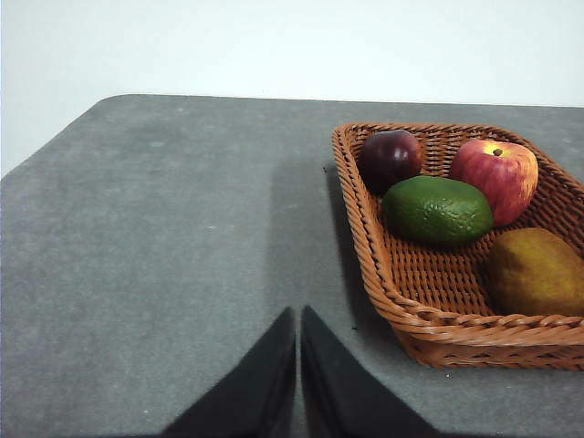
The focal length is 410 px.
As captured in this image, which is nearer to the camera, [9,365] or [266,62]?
[9,365]

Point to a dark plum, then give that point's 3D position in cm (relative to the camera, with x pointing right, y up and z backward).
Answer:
(389, 159), at (8.2, 5.5, -37.8)

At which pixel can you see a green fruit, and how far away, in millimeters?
(438,208), 310 millimeters

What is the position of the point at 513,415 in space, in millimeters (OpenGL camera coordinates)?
(117, -108, -228)

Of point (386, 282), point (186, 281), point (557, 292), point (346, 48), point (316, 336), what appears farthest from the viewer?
point (346, 48)

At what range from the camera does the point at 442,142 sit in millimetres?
436

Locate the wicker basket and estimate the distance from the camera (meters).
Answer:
(429,319), 0.205 meters

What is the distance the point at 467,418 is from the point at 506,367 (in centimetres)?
3.9

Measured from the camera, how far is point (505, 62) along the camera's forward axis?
69.3 centimetres

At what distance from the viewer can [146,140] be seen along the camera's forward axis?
525 mm

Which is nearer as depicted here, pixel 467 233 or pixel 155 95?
pixel 467 233

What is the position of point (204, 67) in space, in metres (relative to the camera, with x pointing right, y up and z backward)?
(-0.150, 0.242, -0.665)

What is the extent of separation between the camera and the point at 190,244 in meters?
0.345

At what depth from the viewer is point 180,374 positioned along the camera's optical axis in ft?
0.786

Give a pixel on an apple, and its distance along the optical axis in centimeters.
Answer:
(495, 178), 33.3 centimeters

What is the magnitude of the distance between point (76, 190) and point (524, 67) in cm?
70.1

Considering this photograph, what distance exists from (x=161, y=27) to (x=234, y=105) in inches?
6.05

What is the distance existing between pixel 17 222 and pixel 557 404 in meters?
0.421

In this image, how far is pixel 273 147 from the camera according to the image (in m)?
0.527

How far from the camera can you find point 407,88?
0.706 meters

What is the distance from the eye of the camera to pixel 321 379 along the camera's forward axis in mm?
83
